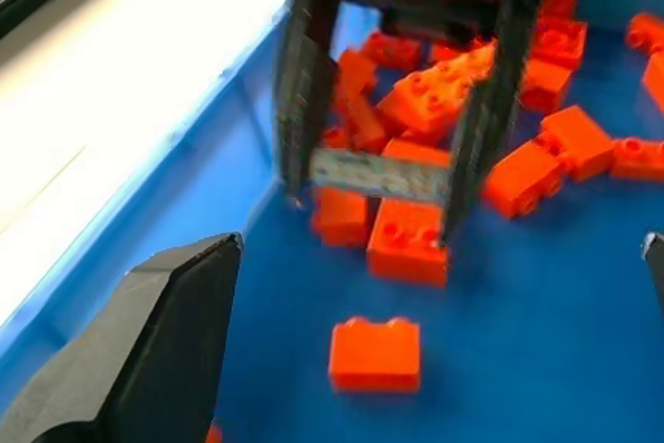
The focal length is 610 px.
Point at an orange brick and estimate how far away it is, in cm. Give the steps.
Pixel: (376, 357)
Edge pixels: (331, 355), (420, 355)
Size in pixels = 420 - 331 = 89 px
Actual size ≈ 3.0 cm
Depth = focal length · actual size / size in pixels = 610 · 3.0 / 89 = 20.6 cm
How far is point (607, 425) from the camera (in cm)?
20.1
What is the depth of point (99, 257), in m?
0.19
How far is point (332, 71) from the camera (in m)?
0.19
